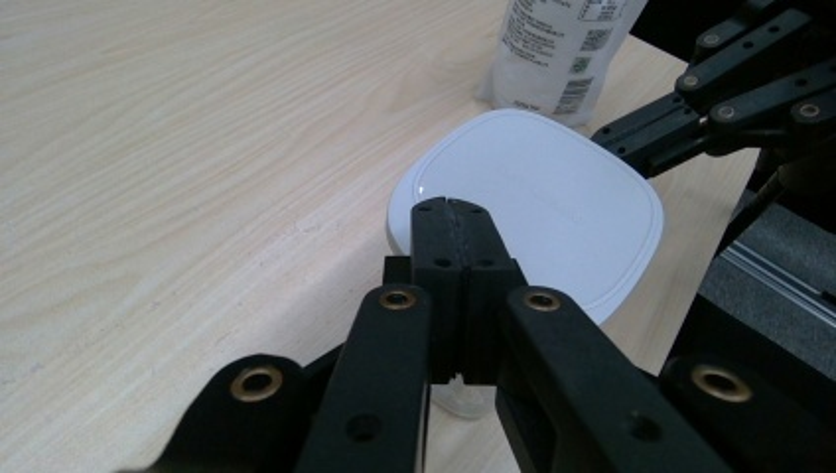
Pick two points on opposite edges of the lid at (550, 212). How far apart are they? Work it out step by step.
Real span ≈ 7.0 cm
Endpoints: (415, 165), (653, 249)
Span in the image = sqrt((653 - 415)^2 + (249 - 165)^2) = 252 px
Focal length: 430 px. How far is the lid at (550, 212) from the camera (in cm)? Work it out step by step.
Distance from the camera = focal length * real span / span in the image = 430 * 7.0 / 252 = 11.9 cm
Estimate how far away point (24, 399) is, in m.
0.18
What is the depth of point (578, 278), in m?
0.11
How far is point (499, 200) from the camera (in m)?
0.12
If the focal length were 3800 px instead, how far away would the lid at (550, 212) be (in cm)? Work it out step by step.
Distance from the camera = focal length * real span / span in the image = 3800 * 7.0 / 252 = 105.6 cm
